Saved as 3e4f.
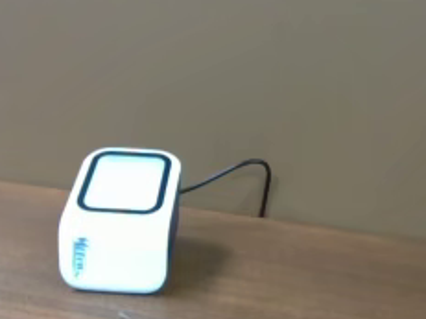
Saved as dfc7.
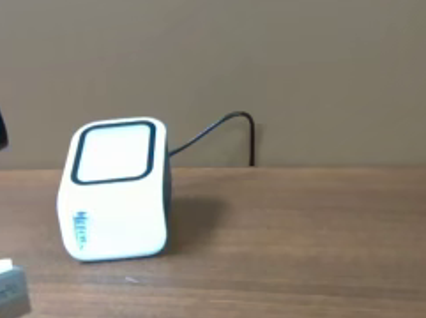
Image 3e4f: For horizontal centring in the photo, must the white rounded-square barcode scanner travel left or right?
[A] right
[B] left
A
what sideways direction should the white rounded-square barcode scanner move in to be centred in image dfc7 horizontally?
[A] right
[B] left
A
